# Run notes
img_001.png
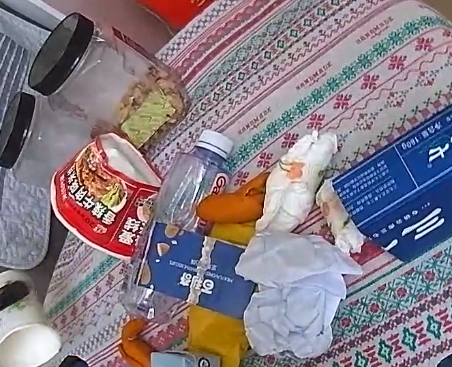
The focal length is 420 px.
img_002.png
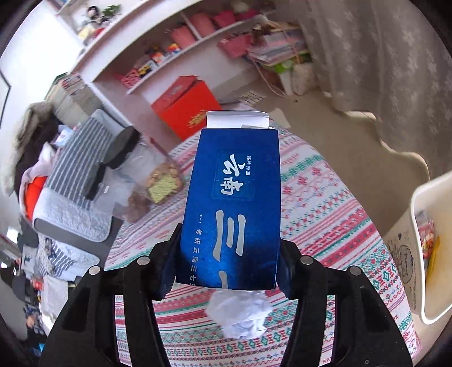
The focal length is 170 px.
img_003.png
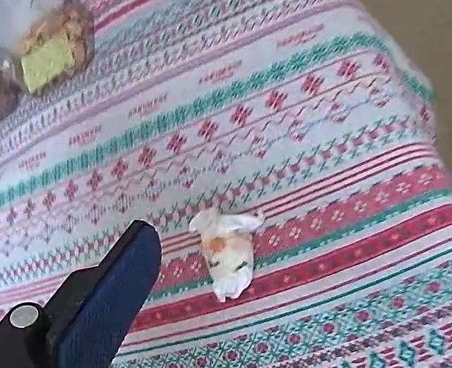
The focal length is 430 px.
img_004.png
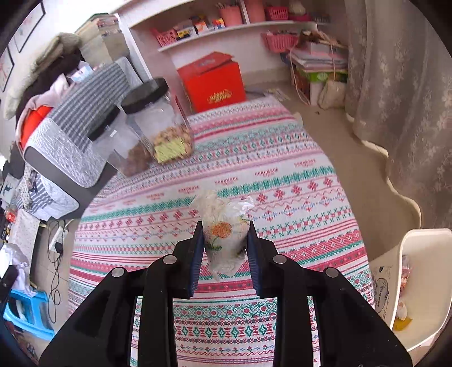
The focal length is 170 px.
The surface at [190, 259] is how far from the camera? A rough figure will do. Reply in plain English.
The depth of the surface at [190, 259] is 3 inches.
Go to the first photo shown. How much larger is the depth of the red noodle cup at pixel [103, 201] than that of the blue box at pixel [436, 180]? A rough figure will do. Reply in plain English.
From the camera, the red noodle cup at pixel [103, 201] is more distant than the blue box at pixel [436, 180] by 8 inches.
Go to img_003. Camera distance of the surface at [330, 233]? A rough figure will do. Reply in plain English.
Relative to the camera, the surface at [330, 233] sits at a depth of 10 inches.
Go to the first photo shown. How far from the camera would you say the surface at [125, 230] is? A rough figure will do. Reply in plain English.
The scene depth at the surface at [125, 230] is 17 inches.
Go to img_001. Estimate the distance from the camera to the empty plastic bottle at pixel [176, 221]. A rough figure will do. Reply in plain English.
The empty plastic bottle at pixel [176, 221] lies at roughly 14 inches from the camera.
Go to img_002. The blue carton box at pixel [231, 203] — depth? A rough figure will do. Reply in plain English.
From the lens, the blue carton box at pixel [231, 203] is about 4 inches away.
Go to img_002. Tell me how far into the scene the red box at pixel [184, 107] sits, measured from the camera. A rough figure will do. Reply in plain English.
The camera's distance to the red box at pixel [184, 107] comes out to 28 inches.
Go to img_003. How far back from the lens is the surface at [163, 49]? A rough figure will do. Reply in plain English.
In camera coordinates, the surface at [163, 49] has a depth of 15 inches.
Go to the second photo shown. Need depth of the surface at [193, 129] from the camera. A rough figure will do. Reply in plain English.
The surface at [193, 129] sits 32 inches from the camera.
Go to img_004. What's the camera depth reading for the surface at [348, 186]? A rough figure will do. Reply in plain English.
The range from the camera to the surface at [348, 186] is 20 inches.
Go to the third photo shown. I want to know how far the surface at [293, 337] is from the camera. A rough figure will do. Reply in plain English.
The distance from the camera to the surface at [293, 337] is 10 inches.
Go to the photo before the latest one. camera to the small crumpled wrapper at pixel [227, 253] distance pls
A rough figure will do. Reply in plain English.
Relative to the camera, the small crumpled wrapper at pixel [227, 253] sits at a depth of 11 inches.
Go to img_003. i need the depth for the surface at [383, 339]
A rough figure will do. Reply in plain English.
The picture puts the surface at [383, 339] at a depth of 9 inches.
